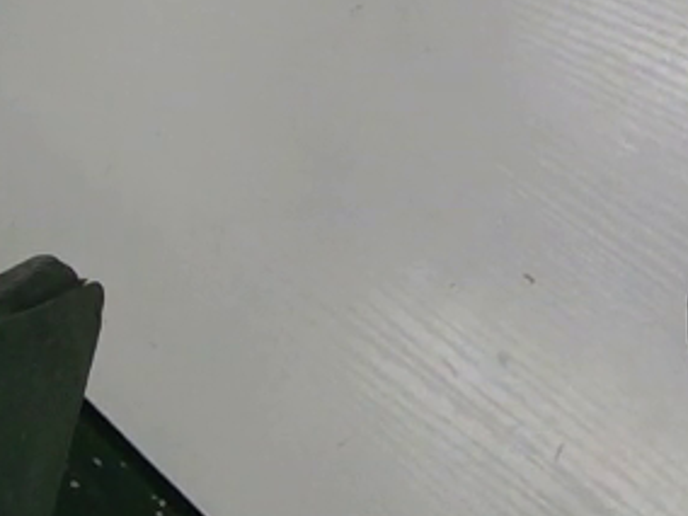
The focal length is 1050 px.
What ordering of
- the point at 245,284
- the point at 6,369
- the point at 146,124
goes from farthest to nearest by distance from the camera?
1. the point at 146,124
2. the point at 245,284
3. the point at 6,369

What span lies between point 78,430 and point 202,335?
72mm

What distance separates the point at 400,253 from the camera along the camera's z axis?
37.9 centimetres

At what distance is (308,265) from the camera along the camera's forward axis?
0.399 metres

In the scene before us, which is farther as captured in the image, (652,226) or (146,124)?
(146,124)

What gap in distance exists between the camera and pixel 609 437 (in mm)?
335

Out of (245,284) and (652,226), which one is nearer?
(652,226)

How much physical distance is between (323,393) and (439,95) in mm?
117

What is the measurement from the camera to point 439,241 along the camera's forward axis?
14.62 inches

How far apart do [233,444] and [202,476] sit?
0.73 inches

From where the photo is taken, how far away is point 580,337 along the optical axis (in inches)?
13.48

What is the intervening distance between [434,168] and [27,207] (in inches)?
7.93

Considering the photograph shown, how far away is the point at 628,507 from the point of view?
0.330 m

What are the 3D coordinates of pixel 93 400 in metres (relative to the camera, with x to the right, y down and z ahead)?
(-0.102, 0.058, 0.446)

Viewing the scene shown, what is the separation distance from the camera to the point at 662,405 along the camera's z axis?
1.074ft

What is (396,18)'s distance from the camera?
0.388 metres

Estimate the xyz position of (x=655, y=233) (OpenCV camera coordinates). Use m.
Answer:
(0.101, -0.008, 0.332)

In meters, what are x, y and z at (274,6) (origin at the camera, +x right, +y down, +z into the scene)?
(-0.027, -0.102, 0.417)

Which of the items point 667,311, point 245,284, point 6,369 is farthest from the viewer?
point 245,284

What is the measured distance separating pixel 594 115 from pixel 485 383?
0.098 meters

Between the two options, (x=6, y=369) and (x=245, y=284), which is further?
(x=245, y=284)

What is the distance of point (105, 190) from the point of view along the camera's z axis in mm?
454

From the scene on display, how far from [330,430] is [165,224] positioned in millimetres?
113
